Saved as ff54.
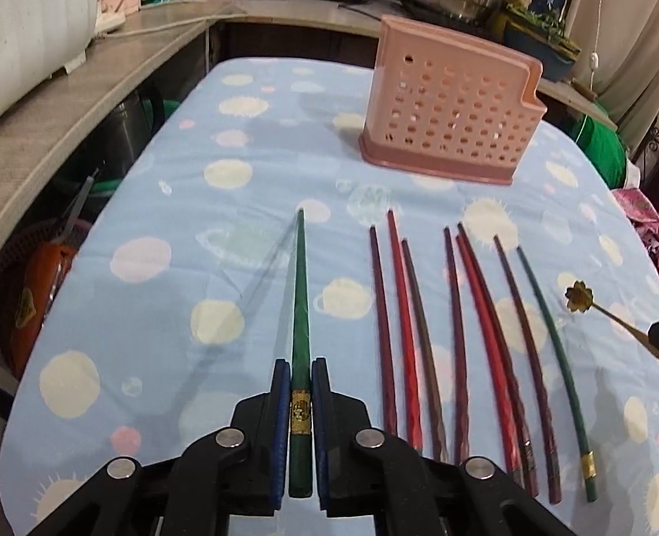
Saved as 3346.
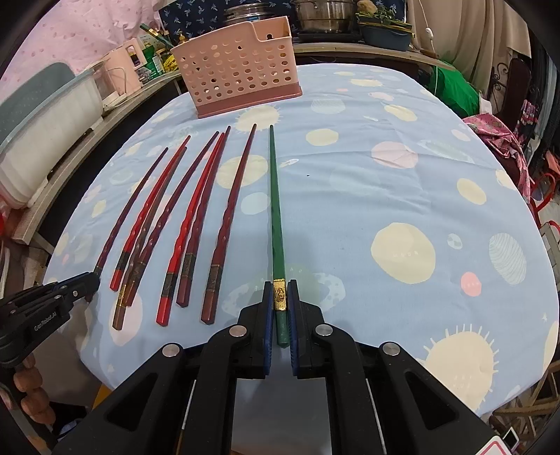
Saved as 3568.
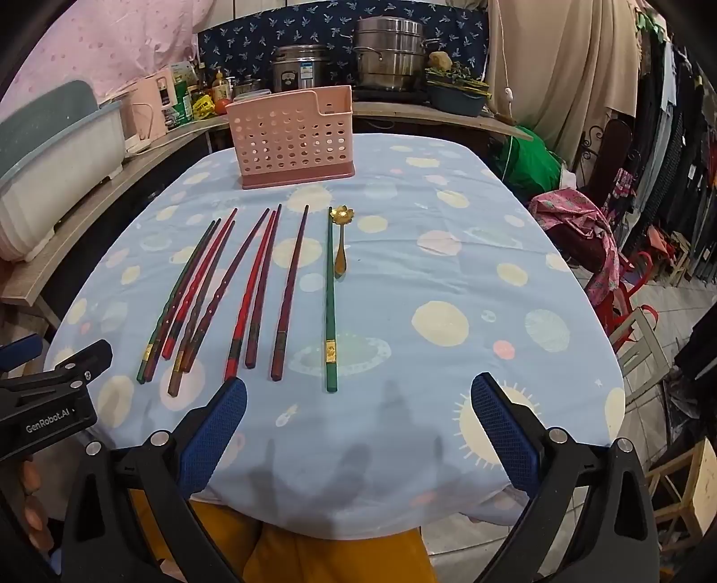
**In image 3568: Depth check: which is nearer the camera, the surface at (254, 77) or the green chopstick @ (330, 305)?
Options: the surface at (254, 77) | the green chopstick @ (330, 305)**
the green chopstick @ (330, 305)

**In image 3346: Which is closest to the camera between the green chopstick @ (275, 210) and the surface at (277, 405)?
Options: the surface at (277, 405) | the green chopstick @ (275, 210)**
the surface at (277, 405)

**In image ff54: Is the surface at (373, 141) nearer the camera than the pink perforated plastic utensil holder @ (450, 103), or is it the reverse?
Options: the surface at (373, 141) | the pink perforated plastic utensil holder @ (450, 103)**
the pink perforated plastic utensil holder @ (450, 103)

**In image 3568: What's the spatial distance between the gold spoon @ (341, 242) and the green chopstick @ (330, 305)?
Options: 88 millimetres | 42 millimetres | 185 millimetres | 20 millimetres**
88 millimetres

